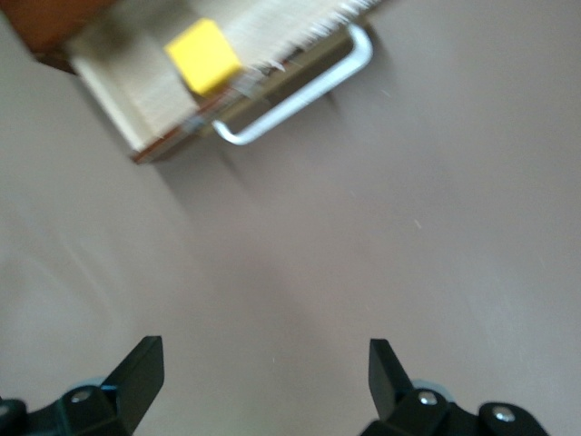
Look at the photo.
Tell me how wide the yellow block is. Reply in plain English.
I'd say 5.2 cm.
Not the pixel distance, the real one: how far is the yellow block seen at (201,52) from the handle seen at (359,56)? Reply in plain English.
About 14.8 cm apart.
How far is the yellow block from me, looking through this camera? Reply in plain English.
Looks like 32.0 cm.
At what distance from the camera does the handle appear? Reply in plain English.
Approximately 33.2 cm.
